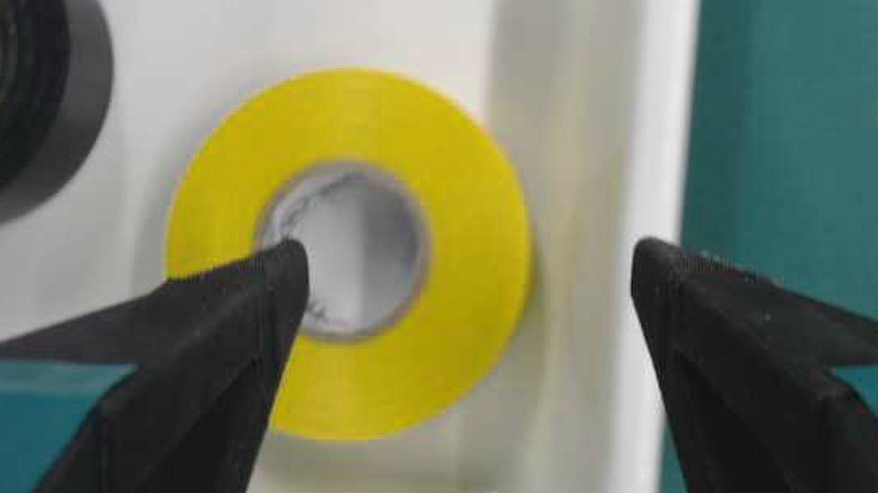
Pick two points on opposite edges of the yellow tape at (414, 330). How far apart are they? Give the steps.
Actual size ≈ 7.5 cm
Edges: (253, 98), (462, 397)
Apparent size = √((462 − 253)² + (397 − 98)²) = 365 px
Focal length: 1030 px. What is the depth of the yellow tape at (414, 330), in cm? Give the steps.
Distance = focal length × actual size ÷ apparent size = 1030 × 7.5 ÷ 365 = 21.2 cm
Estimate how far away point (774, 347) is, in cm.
10.6
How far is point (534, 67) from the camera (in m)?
0.224
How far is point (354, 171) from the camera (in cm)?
21.0
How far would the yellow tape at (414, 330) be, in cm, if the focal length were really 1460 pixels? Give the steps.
Distance = focal length × actual size ÷ apparent size = 1460 × 7.5 ÷ 365 = 30.0 cm
